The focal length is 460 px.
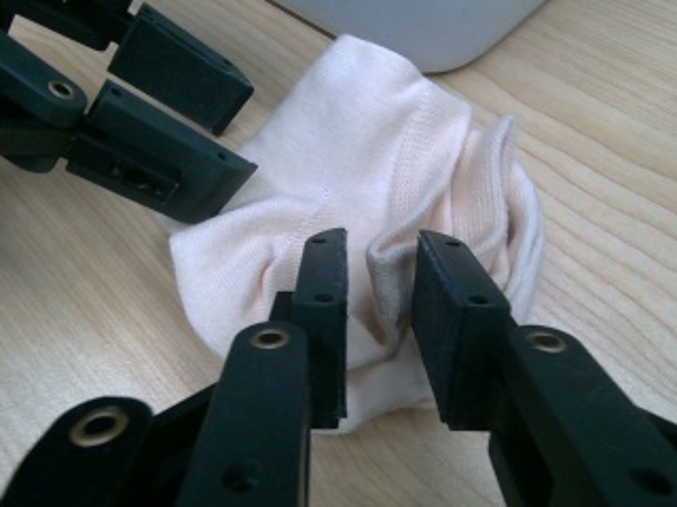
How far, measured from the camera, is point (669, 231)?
5.40 inches

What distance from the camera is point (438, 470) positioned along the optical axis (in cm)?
10.9

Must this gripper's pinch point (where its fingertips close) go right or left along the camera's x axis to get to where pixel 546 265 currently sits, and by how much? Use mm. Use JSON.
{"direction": "right", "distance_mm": 51}

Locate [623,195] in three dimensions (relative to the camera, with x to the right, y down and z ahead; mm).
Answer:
(91, -19, 144)

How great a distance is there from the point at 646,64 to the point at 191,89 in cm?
16.8

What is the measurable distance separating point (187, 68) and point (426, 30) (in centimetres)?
7.9

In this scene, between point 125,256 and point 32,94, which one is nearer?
point 32,94

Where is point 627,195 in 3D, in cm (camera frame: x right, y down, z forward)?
(9.2, -1.9, 14.4)

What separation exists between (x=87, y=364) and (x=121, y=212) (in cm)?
5.0

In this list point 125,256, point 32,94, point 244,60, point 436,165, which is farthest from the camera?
point 244,60

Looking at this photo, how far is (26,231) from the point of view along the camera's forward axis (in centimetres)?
14.8

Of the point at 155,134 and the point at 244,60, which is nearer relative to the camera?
the point at 155,134

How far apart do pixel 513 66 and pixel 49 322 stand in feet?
0.592

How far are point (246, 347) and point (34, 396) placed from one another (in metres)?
0.093

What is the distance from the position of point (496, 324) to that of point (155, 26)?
0.423ft

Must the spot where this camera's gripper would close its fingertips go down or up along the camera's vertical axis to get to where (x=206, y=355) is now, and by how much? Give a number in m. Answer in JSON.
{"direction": "down", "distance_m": 0.021}

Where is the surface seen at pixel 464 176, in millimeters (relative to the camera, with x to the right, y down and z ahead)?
(30, -19, 111)

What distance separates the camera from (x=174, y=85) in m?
0.149

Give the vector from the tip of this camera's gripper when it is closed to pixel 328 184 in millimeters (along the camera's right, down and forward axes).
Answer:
(-13, -24, 3)

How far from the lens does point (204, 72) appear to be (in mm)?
147

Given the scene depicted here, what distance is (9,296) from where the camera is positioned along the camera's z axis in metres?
0.137

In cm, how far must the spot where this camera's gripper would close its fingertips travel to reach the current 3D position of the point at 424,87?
5.0

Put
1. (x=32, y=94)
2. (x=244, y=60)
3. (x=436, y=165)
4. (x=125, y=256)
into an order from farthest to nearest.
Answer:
(x=244, y=60) → (x=125, y=256) → (x=436, y=165) → (x=32, y=94)

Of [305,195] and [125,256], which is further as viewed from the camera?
[125,256]

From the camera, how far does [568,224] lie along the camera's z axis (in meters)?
0.140

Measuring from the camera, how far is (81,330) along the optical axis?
13.1 cm

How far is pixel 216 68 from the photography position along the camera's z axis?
14.6 cm
